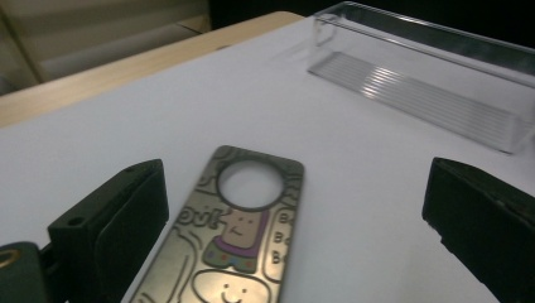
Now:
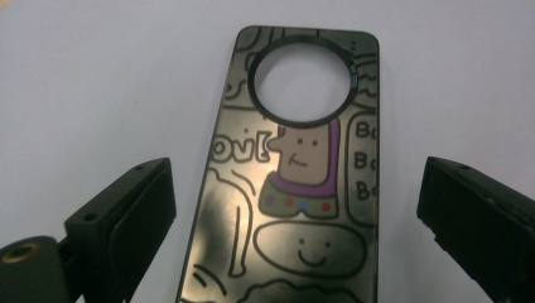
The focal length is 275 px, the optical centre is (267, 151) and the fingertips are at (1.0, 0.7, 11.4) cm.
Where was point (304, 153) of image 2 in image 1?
[242, 227]
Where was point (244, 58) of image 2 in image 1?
[216, 163]
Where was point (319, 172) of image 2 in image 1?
[249, 240]
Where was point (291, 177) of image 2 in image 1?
[229, 241]
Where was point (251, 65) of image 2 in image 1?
[220, 168]
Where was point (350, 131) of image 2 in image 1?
[275, 218]
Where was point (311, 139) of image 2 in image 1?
[248, 219]
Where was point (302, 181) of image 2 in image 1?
[236, 244]
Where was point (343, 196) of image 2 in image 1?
[262, 259]
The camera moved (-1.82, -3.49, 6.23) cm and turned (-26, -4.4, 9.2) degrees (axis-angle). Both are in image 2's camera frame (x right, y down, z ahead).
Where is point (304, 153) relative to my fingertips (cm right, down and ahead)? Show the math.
Match in image 1: (242, 227)
Lens distortion: small
With the camera's turn undone = (242, 227) rotated by (26, 4.4, -9.2) degrees = (266, 101)
Parallax in y = 101 − 153 = -52 px
Pixels from centre = 101 − 151 = -50 px
Depth = (focal length × move down − pixels from centre × move ahead) ÷ parallax = (275 × (-3.49) − (-50) × 6.23) ÷ (-52) = (-959.75 − (-311.5)) ÷ (-52) = -648.25 ÷ (-52) = 12.5 cm
Right of the camera = (x − centre x) × depth ÷ focal length = (304 − 267) × 12.5 ÷ 275 = 1.7 cm
Down from the camera = (y − centre y) × depth ÷ focal length = (153 − 151) × 12.5 ÷ 275 = 0.1 cm
From the fingertips = (right, down, depth) − fingertips = (1.7, 0.1, 12.5) − (1.0, 0.7, 11.4) = (0.7, -0.6, 1.1) cm
If I closed now, would that point be between the fingertips? maybe
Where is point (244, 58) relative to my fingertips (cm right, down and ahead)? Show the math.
Match in image 1: (216, 163)
Lens distortion: small
With the camera's turn undone = (216, 163) rotated by (26, 4.4, -9.2) degrees = (227, 40)
Parallax in y = 40 − 58 = -18 px
Pixels from centre = 40 − 151 = -111 px
Depth = (focal length × move down − pixels from centre × move ahead) ÷ parallax = (275 × (-3.49) − (-111) × 6.23) ÷ (-18) = (-959.75 − (-691.53)) ÷ (-18) = -268.22 ÷ (-18) = 14.9 cm
Right of the camera = (x − centre x) × depth ÷ focal length = (244 − 267) × 14.9 ÷ 275 = -1.2 cm
Down from the camera = (y − centre y) × depth ÷ focal length = (58 − 151) × 14.9 ÷ 275 = -5.0 cm
From the fingertips = (right, down, depth) − fingertips = (-1.2, -5.0, 14.9) − (1.0, 0.7, 11.4) = (-2.2, -5.7, 3.5) cm
If I closed now, would that point be between the fingertips? no
